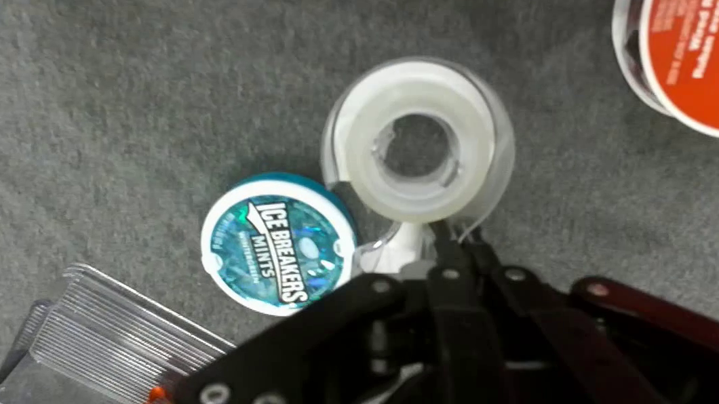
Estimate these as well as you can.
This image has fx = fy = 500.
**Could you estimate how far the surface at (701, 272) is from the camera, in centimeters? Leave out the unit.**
26

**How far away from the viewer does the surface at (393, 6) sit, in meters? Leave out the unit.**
0.22

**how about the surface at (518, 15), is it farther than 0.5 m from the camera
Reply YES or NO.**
NO

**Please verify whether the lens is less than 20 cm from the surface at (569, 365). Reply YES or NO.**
YES

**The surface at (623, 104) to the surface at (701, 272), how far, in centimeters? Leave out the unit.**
11

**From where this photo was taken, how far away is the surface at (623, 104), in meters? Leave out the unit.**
0.23

